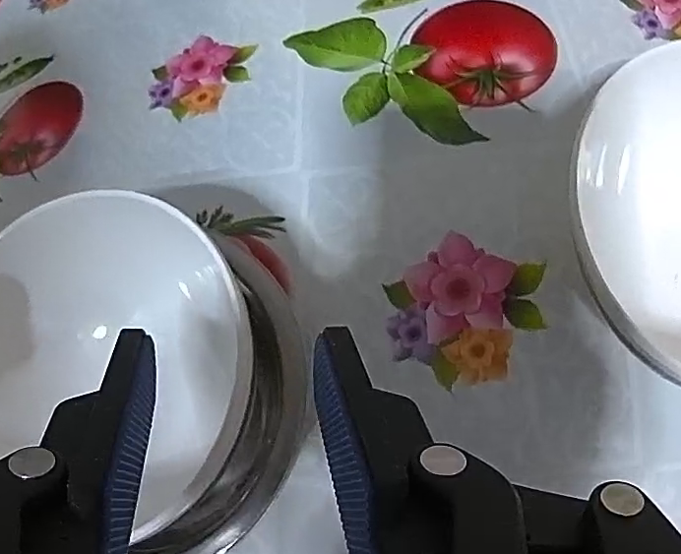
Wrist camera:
[INFO] the white bowl @ x=83, y=328 z distance from camera: 197 mm.
[INFO] point x=266, y=117 z distance from camera: 268 mm.
[INFO] point x=423, y=481 z distance from camera: 81 mm.
[INFO] point x=190, y=256 z distance from camera: 177 mm.
[INFO] point x=648, y=194 z distance from camera: 185 mm.
[INFO] point x=538, y=266 z distance from camera: 214 mm.
[INFO] direct distance the white bowl @ x=83, y=328–point x=266, y=117: 129 mm.
[INFO] which farther point x=41, y=164 vs point x=251, y=401: Point x=41, y=164.
